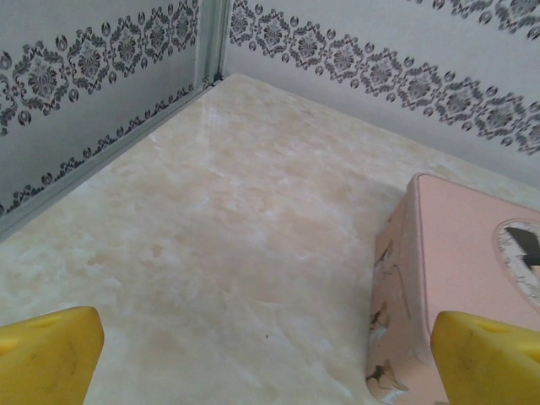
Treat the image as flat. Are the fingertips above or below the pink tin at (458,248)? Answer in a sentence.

In the image, the fingertips are below the pink tin at (458,248).

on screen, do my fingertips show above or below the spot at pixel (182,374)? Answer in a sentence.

In the camera image, the fingertips are above the spot at pixel (182,374).

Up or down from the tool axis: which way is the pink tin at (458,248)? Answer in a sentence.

The gripper should go down.

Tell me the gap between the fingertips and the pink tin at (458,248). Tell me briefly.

0.205 m, roughly.

